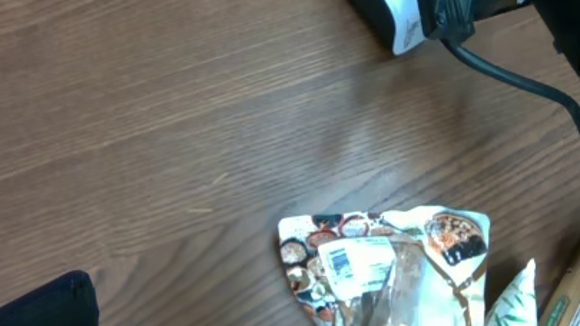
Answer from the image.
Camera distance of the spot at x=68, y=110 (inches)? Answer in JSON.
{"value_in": 15.2}
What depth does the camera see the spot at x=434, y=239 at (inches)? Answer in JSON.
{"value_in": 12.9}
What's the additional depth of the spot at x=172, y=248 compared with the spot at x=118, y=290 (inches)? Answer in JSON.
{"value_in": 10.6}
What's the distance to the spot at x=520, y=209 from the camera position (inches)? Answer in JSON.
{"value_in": 14.4}
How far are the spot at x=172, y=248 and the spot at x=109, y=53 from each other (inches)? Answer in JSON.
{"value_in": 6.7}
